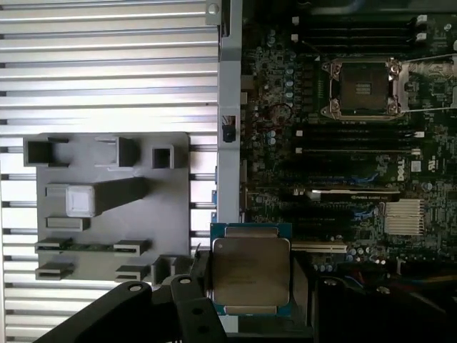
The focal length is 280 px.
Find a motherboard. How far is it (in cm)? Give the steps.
Location: (350, 111)
Opposite edges: (349, 17), (349, 262)
Span in pixels = 262 - 17 = 245 px
Real span: about 30.5 cm
Distance = focal length * real span / span in pixels = 280 * 30.5 / 245 = 34.9 cm
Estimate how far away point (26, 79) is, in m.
0.40
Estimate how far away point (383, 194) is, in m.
0.28
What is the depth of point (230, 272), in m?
0.16
